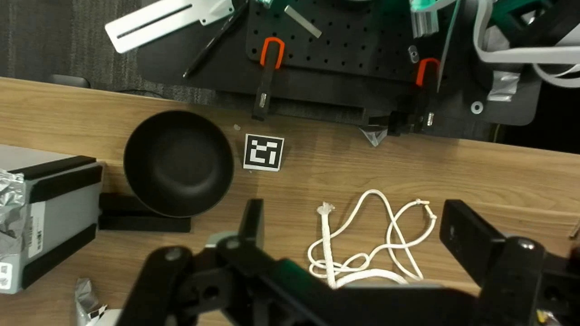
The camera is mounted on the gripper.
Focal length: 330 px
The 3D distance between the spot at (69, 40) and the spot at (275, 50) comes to 111.1 centimeters.
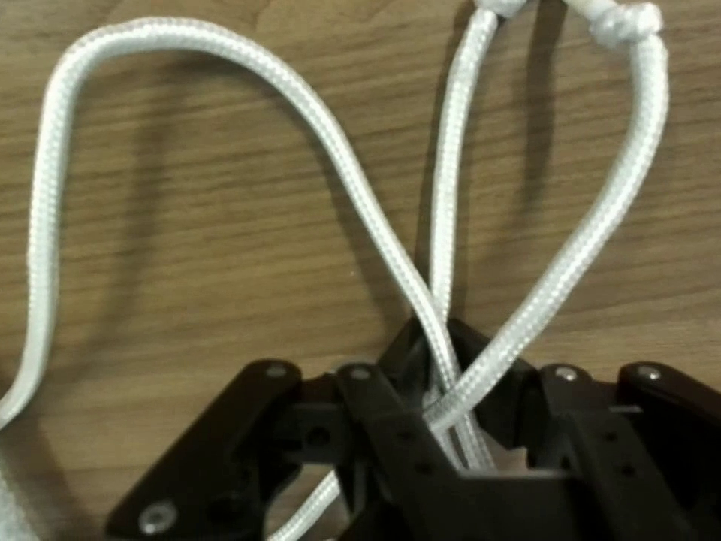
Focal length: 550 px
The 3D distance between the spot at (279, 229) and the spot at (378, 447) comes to 7.7 centimeters.
